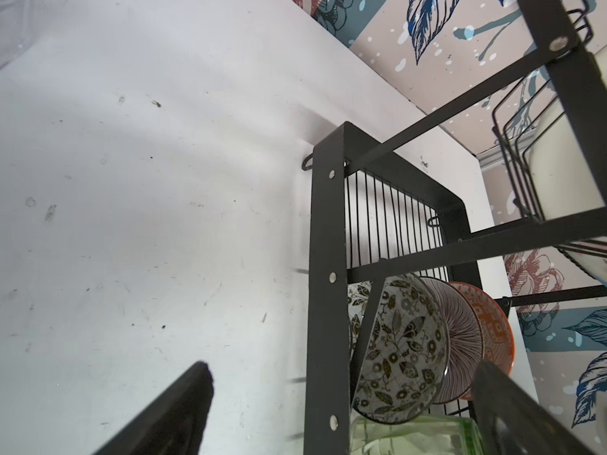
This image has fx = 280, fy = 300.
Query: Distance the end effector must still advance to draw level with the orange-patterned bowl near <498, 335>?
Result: Roughly 14.4 centimeters.
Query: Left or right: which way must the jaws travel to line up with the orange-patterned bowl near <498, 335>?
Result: Right!
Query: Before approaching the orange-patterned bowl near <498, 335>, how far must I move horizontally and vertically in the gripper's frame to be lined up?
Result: 16.7 centimeters right / 15.0 centimeters down.
